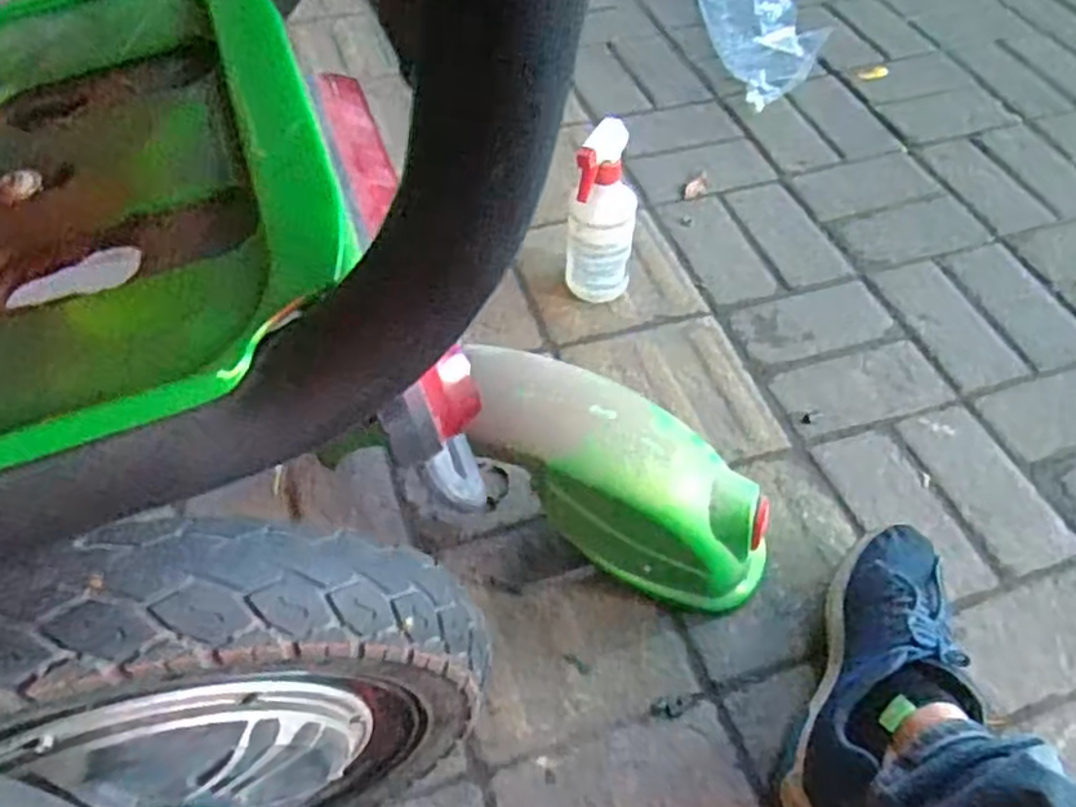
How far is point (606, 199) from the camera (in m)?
0.841
